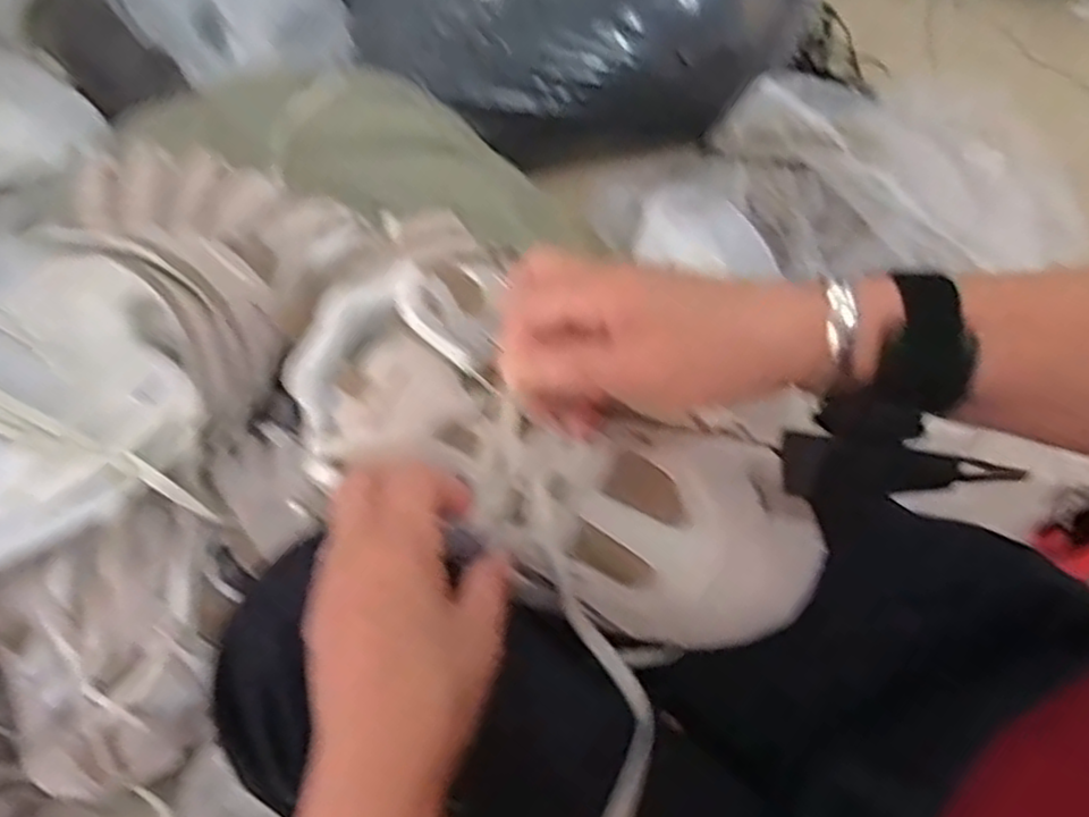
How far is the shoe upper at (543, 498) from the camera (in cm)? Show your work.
Edge pixels: (311, 322), (816, 588)
Physical size ≈ 27.1 cm
Size in the image = √((816 − 311)² + (588 − 322)²) = 571 px
Focal length ≈ 810 px
Depth = focal length × physical size / size in the image = 810 × 27.1 / 571 = 38.4 cm
